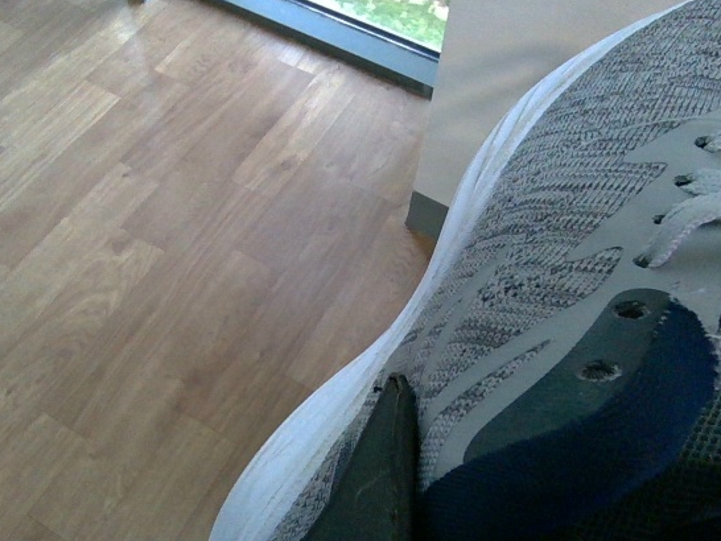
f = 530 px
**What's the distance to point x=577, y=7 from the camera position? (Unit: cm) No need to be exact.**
47 cm.

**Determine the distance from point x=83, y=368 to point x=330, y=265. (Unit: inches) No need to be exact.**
17 in.

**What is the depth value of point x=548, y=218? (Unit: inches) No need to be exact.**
4 in.

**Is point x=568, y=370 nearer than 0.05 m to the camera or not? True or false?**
False.

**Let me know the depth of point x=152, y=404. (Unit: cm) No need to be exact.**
81 cm.

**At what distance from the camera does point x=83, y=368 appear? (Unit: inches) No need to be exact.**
33 in.

